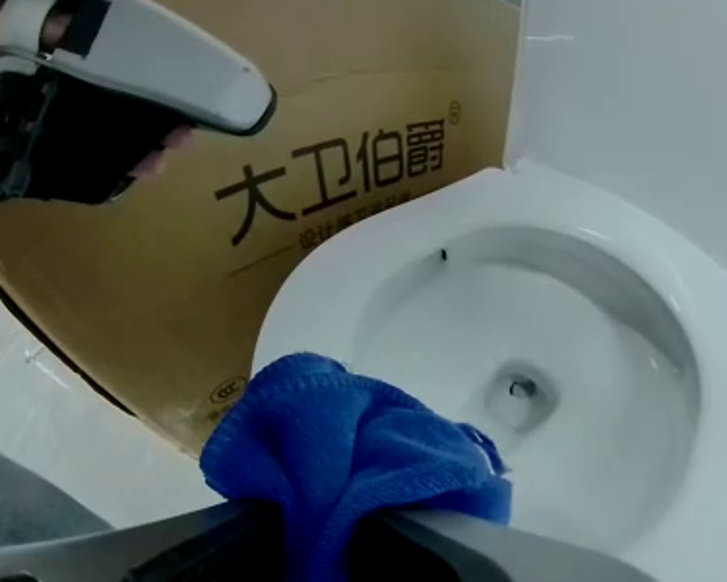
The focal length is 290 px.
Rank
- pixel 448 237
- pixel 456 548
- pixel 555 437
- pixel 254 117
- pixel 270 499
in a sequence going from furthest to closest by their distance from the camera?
pixel 555 437, pixel 448 237, pixel 254 117, pixel 270 499, pixel 456 548

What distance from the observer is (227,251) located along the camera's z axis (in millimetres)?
307

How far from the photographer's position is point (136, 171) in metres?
0.111

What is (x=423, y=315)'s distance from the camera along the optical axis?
0.340 metres

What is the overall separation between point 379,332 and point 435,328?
0.095 metres

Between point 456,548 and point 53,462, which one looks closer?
point 456,548

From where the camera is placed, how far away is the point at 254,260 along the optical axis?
1.103ft

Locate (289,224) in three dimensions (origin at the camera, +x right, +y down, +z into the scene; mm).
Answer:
(-86, -82, 346)

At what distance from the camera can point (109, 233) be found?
0.710 ft

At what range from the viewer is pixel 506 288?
0.384 m

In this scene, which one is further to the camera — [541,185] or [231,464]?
[541,185]

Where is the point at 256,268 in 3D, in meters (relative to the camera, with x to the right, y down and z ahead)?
(-0.127, -0.030, 0.342)

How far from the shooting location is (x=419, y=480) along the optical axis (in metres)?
0.086

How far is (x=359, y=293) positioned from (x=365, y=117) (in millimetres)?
253

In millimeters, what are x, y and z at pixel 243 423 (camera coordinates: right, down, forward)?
(-45, 49, 95)

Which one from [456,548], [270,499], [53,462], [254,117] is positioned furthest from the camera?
[53,462]

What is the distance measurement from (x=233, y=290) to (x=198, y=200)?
4.45 inches

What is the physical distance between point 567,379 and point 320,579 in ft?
1.319

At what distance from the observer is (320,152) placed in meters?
0.331

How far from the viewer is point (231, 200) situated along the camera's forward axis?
0.943ft

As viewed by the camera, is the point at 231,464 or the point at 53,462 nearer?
the point at 231,464

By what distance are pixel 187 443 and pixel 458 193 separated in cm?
54.3

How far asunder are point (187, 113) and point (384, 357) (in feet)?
0.844
